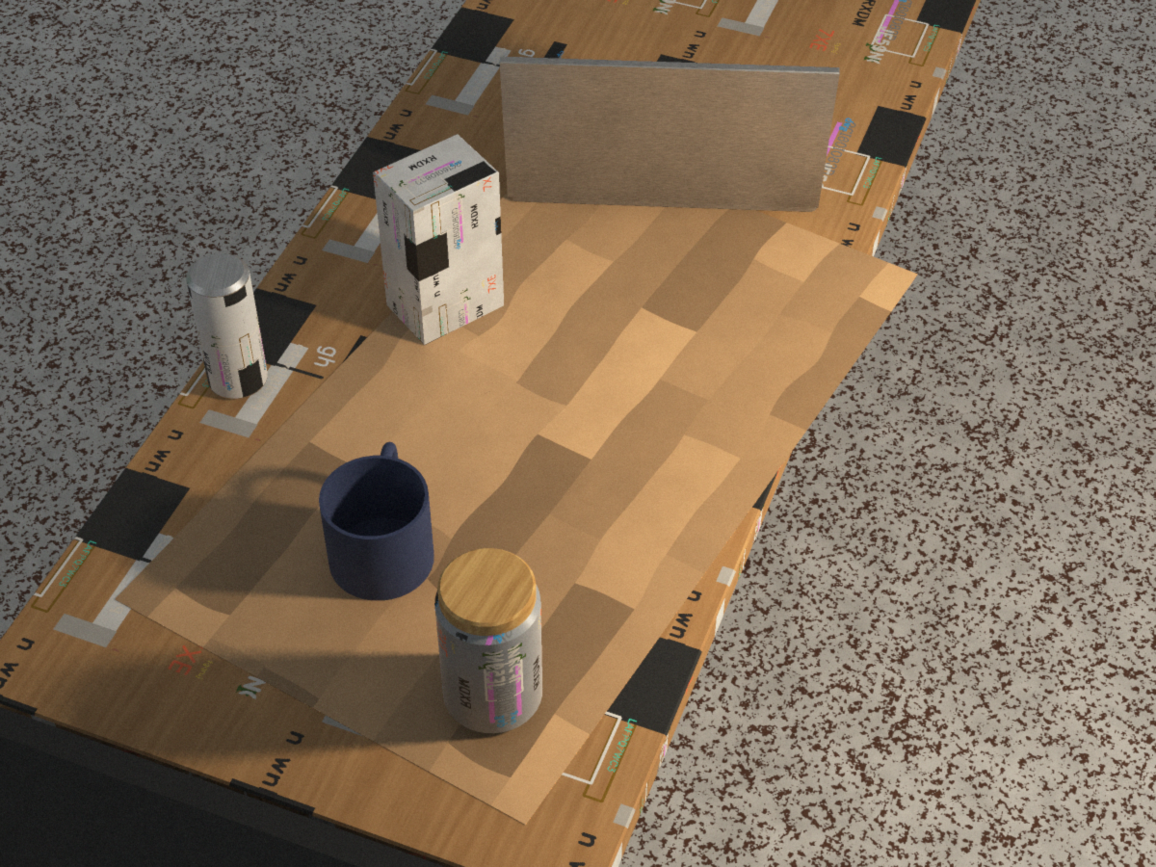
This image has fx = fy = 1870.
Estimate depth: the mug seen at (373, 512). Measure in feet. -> 5.1 ft.
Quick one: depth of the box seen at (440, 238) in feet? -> 5.3 ft.
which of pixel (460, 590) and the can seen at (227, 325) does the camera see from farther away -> The can seen at (227, 325).
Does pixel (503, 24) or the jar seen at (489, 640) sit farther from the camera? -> Pixel (503, 24).
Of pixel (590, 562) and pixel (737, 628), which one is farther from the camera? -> Pixel (737, 628).
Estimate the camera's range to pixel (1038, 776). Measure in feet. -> 7.5 ft.
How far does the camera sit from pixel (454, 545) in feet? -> 5.1 ft.
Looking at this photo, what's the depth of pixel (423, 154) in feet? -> 5.4 ft.
